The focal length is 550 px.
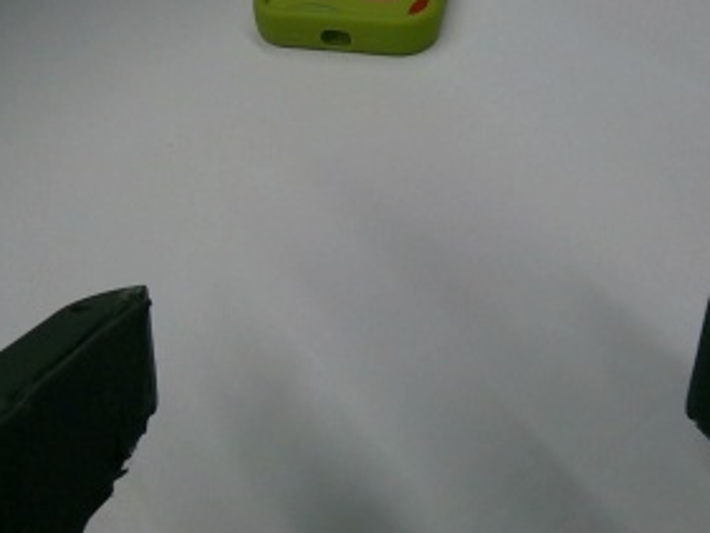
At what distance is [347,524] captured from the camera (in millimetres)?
120

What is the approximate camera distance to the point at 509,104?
7.48 inches

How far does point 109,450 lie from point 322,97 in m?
0.156

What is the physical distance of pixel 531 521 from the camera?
4.58 inches

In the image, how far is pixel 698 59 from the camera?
19.5cm

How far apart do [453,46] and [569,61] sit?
1.72 inches

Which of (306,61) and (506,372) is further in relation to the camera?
(306,61)

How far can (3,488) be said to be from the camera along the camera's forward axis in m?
0.056

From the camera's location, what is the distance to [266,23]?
216 millimetres

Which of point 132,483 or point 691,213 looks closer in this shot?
point 132,483

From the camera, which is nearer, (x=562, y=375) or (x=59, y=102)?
(x=562, y=375)

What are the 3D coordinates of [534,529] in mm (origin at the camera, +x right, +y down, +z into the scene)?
(38, 56, 116)

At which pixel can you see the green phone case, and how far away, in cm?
[355,3], 21.4 cm

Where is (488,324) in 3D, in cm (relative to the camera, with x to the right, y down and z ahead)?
(3.5, 1.5, 14.3)

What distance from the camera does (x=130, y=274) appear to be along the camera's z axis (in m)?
0.163

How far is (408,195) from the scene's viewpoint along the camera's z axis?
17.1 cm

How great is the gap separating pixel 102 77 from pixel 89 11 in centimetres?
5.3

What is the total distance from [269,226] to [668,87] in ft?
0.480
